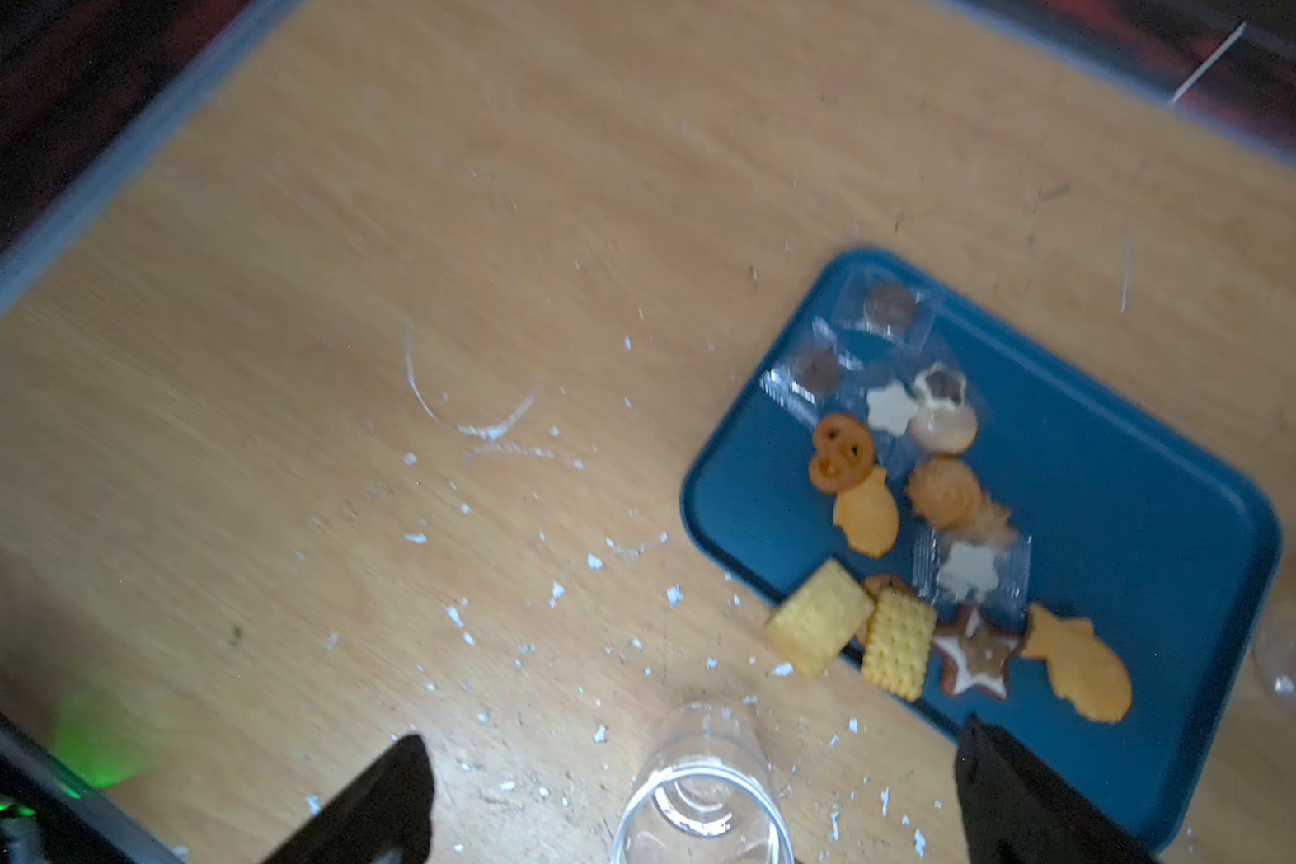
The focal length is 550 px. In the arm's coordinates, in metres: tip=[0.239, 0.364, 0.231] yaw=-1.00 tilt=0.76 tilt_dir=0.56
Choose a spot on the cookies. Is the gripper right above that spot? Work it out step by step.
Cookies: pixel (950, 504)
Where the gripper would land: (687, 668)
Error right in the image ~ 0.148 m
Error up in the image ~ 0.084 m
Image right, in the arm's axes = (cos(yaw), sin(yaw)) = (cos(-1.00), sin(-1.00)) = (0.540, -0.841)
Image up, in the arm's axes = (-sin(yaw), cos(yaw)) = (0.841, 0.540)
Move = error right * image right + error up * image up = 0.148 * (0.540, -0.841) + 0.084 * (0.841, 0.540) = (0.151, -0.079) m
New position = tip + move = (0.239, 0.364) + (0.151, -0.079) = (0.390, 0.285) m
Distance to move = sqrt(0.151**2 + (-0.079)**2) = 0.170 m
Lined up (within 0.02 m)? 0.170 >= 0.02, so no
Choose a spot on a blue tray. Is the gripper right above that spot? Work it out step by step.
Blue tray: pixel (1132, 486)
Where the gripper would land: (687, 668)
Error right in the image ~ 0.267 m
Error up in the image ~ 0.098 m
Image right, in the arm's axes = (cos(yaw), sin(yaw)) = (cos(-1.00), sin(-1.00)) = (0.540, -0.841)
Image up, in the arm's axes = (-sin(yaw), cos(yaw)) = (0.841, 0.540)
Move = error right * image right + error up * image up = 0.267 * (0.540, -0.841) + 0.098 * (0.841, 0.540) = (0.227, -0.172) m
New position = tip + move = (0.239, 0.364) + (0.227, -0.172) = (0.466, 0.192) m
Distance to move = sqrt(0.227**2 + (-0.172)**2) = 0.285 m
Lined up (within 0.02 m)? 0.285 >= 0.02, so no
